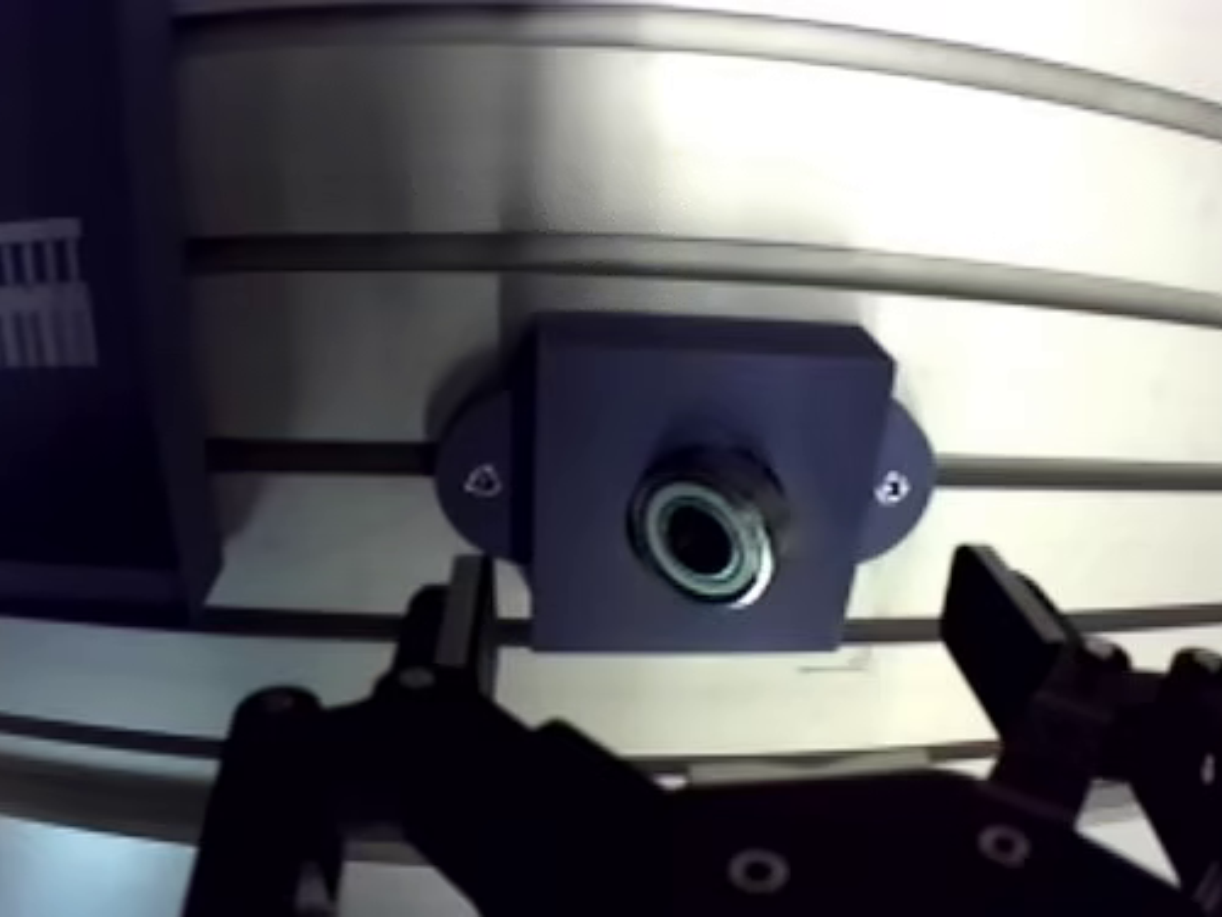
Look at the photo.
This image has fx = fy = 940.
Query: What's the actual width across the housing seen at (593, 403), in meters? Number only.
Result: 0.078
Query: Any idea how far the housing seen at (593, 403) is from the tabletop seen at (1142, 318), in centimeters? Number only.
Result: 14.8
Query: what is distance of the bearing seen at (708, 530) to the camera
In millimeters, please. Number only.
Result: 195
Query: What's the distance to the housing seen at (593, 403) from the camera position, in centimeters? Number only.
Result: 18.8
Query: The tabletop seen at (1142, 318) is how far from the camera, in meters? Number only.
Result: 0.207
